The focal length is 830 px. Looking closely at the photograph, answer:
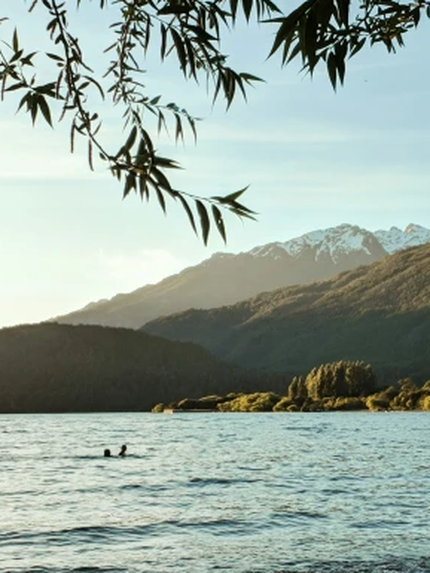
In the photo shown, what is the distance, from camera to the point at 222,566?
17.3m

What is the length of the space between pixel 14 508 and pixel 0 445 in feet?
151

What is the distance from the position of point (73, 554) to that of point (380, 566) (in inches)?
275

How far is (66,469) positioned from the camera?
44.4 meters

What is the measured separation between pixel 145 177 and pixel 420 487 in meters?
30.3

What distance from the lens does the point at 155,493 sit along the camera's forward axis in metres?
31.7

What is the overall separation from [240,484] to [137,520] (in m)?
10.6

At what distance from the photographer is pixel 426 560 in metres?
17.7

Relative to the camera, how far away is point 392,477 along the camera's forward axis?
3632 centimetres

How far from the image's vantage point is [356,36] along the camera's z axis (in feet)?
17.4

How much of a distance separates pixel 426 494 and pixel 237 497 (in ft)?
22.4

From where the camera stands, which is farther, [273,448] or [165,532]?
[273,448]

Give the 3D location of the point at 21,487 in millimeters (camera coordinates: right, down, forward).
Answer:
(-8161, 8486, 34575)

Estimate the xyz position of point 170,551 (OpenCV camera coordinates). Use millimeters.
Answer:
(-1060, 6264, 19156)

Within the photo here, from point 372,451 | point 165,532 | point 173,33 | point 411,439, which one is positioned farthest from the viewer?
point 411,439

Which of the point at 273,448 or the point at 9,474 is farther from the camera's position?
the point at 273,448

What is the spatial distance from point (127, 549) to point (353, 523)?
7.03m

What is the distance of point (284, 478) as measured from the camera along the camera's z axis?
36.5 meters

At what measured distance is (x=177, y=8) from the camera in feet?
15.0

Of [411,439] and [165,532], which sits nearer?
[165,532]

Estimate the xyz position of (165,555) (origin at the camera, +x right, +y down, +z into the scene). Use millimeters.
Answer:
(-1133, 6187, 18600)

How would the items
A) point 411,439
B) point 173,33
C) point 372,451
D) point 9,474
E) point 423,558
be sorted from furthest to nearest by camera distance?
point 411,439 > point 372,451 > point 9,474 > point 423,558 > point 173,33

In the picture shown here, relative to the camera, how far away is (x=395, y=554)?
726 inches
